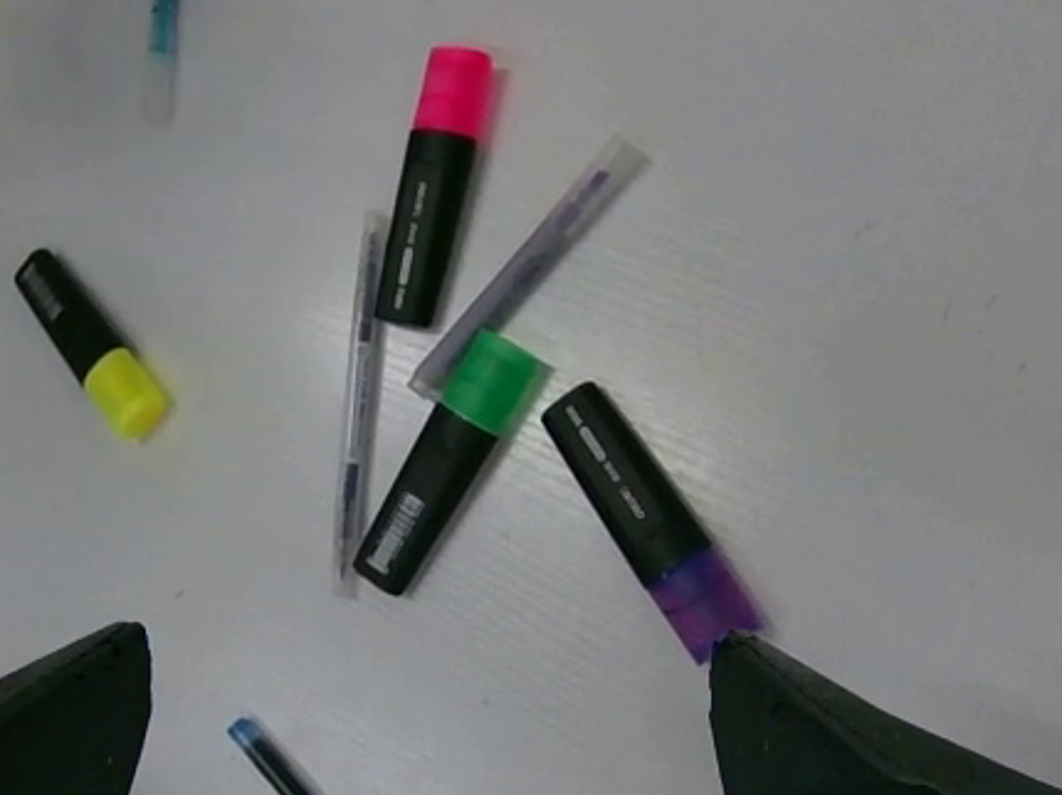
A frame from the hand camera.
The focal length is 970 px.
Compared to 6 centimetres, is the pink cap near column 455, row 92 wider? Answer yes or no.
no
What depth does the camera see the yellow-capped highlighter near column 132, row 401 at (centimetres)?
~41.5 centimetres
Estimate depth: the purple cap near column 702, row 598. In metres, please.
~0.321 metres
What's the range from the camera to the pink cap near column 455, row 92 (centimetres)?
~36.2 centimetres
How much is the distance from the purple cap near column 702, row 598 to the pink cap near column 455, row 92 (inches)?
~8.2 inches
